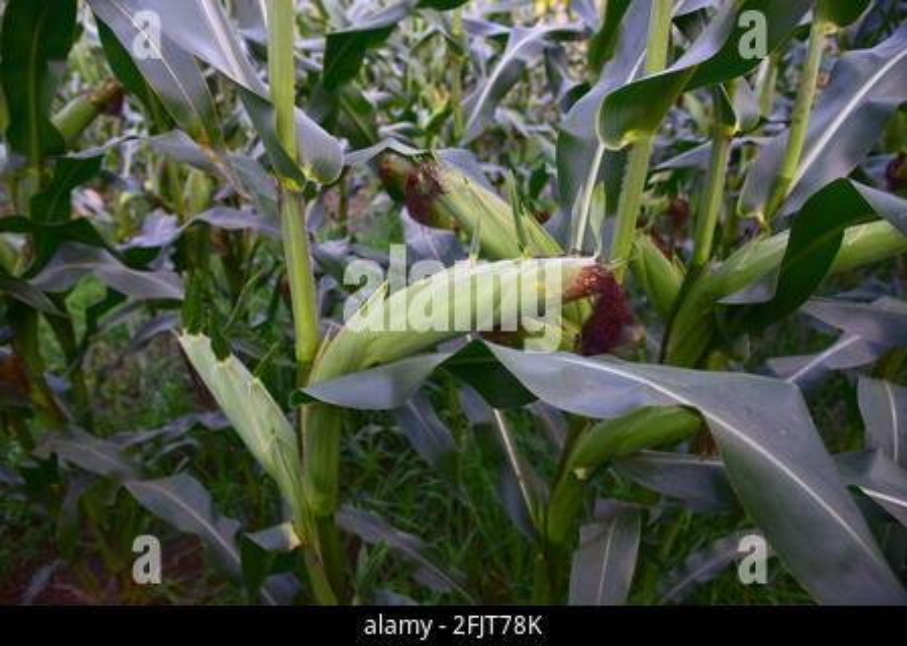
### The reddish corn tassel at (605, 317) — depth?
91.9 cm

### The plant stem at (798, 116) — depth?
104.2 cm

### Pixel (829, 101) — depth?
111.9 cm

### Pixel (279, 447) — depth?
97.2 cm

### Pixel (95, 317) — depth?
135.9 cm

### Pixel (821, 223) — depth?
92.2 cm

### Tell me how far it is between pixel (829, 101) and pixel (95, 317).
81.6 cm

